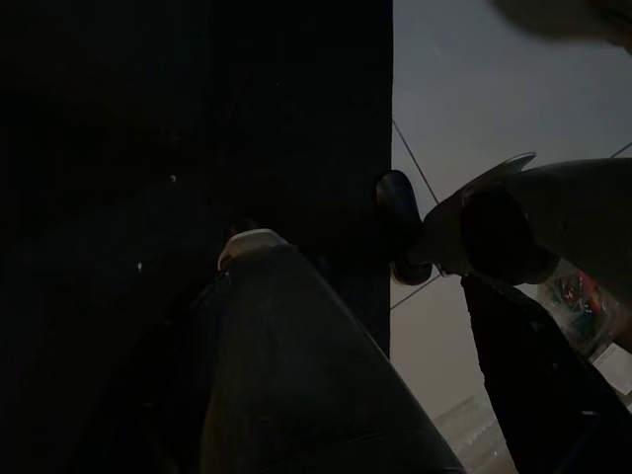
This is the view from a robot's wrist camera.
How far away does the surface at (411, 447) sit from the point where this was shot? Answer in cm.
About 9.0 centimeters
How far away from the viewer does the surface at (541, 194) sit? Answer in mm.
About 277 millimeters
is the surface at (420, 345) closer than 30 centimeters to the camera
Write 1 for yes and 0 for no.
0
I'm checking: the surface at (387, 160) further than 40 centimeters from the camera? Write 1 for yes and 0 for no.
1
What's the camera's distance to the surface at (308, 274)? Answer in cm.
About 16.8 centimeters
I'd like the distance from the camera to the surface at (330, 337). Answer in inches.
About 4.8 inches
